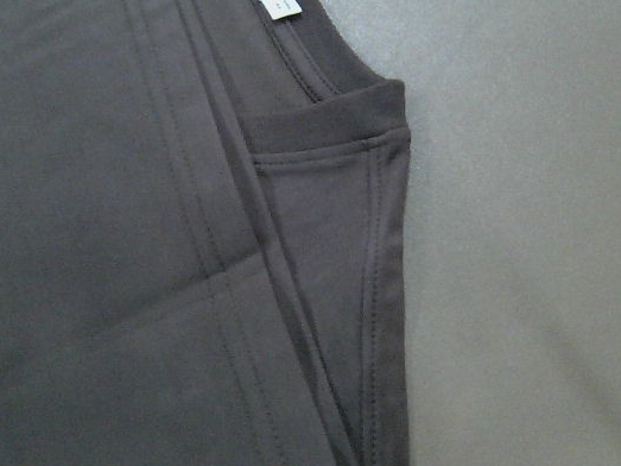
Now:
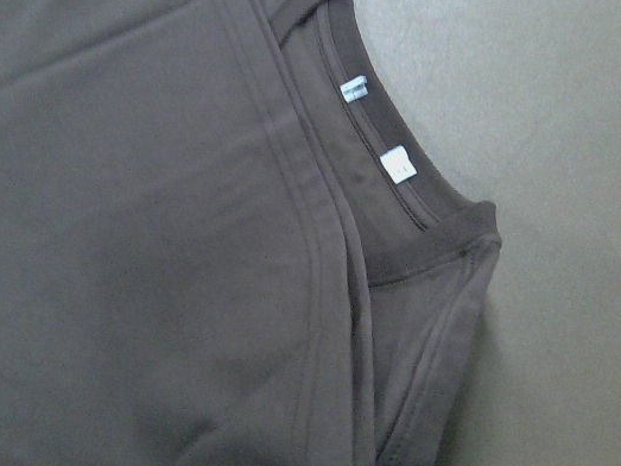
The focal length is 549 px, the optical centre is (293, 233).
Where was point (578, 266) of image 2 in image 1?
[531, 217]
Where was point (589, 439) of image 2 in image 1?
[544, 464]
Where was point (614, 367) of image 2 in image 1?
[579, 359]
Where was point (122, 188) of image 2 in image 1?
out of view
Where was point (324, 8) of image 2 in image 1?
out of view
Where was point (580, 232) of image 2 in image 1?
[533, 170]
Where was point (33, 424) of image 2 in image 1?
out of view
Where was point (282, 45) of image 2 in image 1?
out of view
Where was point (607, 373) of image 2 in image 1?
[569, 368]
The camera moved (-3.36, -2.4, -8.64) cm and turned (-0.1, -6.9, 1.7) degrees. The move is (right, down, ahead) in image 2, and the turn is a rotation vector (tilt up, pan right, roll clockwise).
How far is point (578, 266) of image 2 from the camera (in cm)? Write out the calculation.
In image 1: (531, 217)
Lens distortion: small
Corrected for the turn = (531, 217) rotated by (0.1, 6.9, -1.7) degrees = (614, 206)
Parallax in y = 206 - 266 = -60 px
Pixels from centre = 206 - 233 = -27 px
Depth = (focal length * move down - pixels from centre * move ahead) / parallax = (549 * (-2.4) - (-27) * (-8.64)) / (-60) = (-1317.6 - 233.28) / (-60) = -1550.88 / (-60) = 25.8 cm
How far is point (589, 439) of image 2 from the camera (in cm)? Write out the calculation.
In image 1: (544, 464)
Lens distortion: small
Corrected for the turn = (544, 464) rotated by (0.1, 6.9, -1.7) degrees = (636, 469)
Parallax in x = 636 - 589 = 47 px
Pixels from centre = 636 - 293 = 343 px
Depth = (focal length * move right - pixels from centre * move ahead) / parallax = (549 * (-3.36) - 343 * (-8.64)) / 47 = (-1844.64 - (-2963.52)) / 47 = 1118.88 / 47 = 23.8 cm
